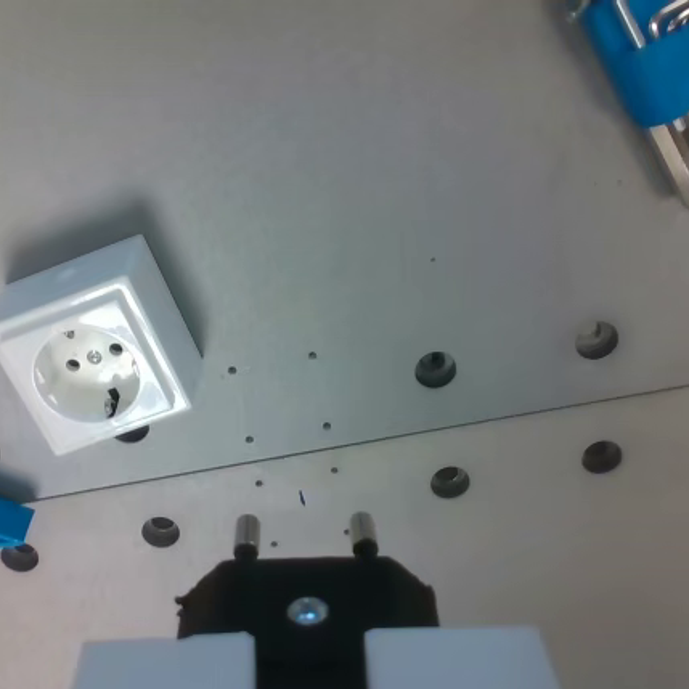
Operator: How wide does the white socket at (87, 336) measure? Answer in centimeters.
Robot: roughly 7.3 centimeters
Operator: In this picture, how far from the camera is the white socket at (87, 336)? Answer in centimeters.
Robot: roughly 38.1 centimeters
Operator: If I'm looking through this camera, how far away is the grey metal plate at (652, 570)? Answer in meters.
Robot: roughly 0.489 meters
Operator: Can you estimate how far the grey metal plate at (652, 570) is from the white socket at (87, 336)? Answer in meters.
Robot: roughly 0.308 meters
